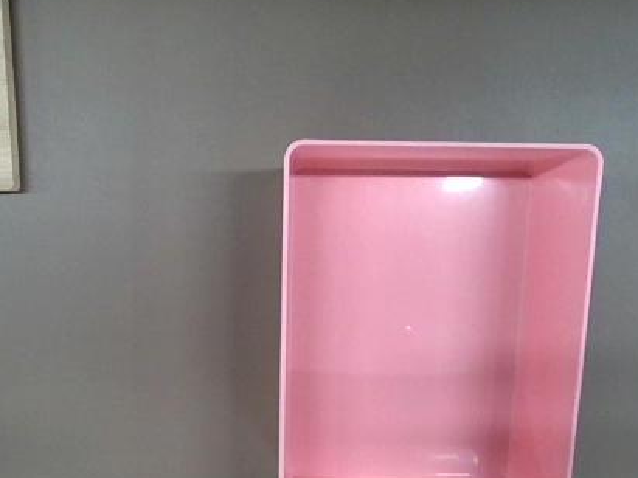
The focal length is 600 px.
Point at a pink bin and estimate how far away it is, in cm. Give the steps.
Pixel: (438, 258)
Edge pixels: (282, 338), (582, 343)
Size in pixels = √((582 − 282)² + (343 − 338)²) = 300 px
Actual size ≈ 25.9 cm
Depth = focal length × actual size ÷ size in pixels = 600 × 25.9 ÷ 300 = 51.8 cm
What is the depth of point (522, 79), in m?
0.537
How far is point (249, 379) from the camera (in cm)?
58.2
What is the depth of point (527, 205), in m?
0.556
